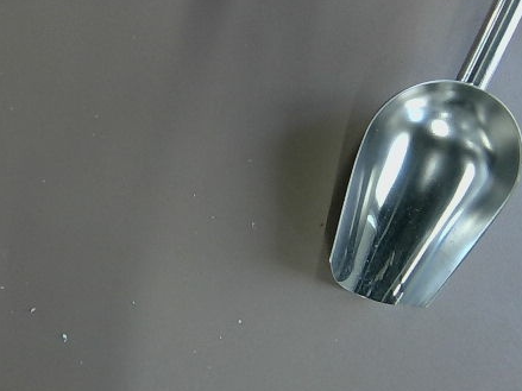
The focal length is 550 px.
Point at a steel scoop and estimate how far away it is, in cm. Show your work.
Location: (438, 163)
Endpoints: (406, 90), (520, 166)
Apparent size = √((520 − 406)² + (166 − 90)²) = 137 px
Real size ≈ 8.1 cm
Depth = focal length × real size / apparent size = 550 × 8.1 / 137 = 32.5 cm
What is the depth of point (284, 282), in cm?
36.1
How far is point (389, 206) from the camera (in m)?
0.350
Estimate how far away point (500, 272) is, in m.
0.366
